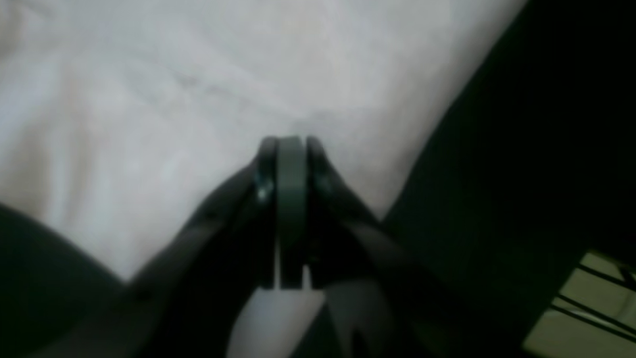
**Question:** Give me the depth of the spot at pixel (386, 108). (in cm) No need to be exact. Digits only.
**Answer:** 16

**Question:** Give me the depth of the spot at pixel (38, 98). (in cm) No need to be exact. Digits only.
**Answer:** 15

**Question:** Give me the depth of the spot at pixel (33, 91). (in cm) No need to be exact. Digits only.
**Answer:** 15

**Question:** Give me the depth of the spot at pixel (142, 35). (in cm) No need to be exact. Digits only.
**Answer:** 15

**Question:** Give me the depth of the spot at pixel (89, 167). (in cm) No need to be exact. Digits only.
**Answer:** 16

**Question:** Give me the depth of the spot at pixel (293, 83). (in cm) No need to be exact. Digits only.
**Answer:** 15

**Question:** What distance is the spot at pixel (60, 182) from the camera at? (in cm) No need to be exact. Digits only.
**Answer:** 16

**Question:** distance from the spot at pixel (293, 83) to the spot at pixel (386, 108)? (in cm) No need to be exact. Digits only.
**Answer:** 4

